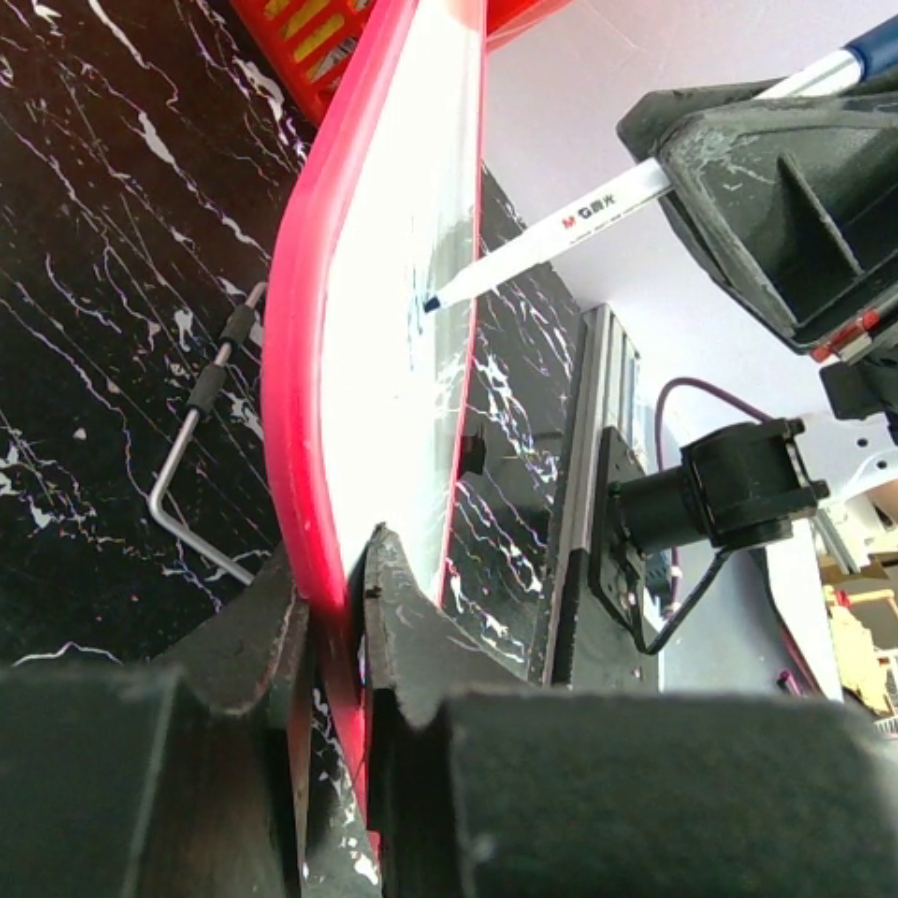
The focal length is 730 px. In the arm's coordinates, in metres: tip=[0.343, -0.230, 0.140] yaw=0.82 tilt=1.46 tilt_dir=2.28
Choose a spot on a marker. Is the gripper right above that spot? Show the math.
Marker: at (575, 216)
Spot straight below the gripper: (334, 550)
Offset right in the picture ≈ 0.041 m
Offset up in the picture ≈ 0.095 m
Picture right, in the arm's axes = (cos(yaw), sin(yaw)) = (cos(0.82), sin(0.82)) = (0.682, 0.731)
Picture up, in the arm's axes = (-sin(yaw), cos(yaw)) = (-0.731, 0.682)
Move = offset right * picture right + offset up * picture up = 0.041 * (0.682, 0.731) + 0.095 * (-0.731, 0.682) = (-0.041, 0.095) m
New position = tip + move = (0.343, -0.230) + (-0.041, 0.095) = (0.302, -0.135) m
Distance to move = sqrt((-0.041)^2 + 0.095^2) = 0.103 m
Lined up (within 0.02 m)? 0.103 >= 0.02, so no
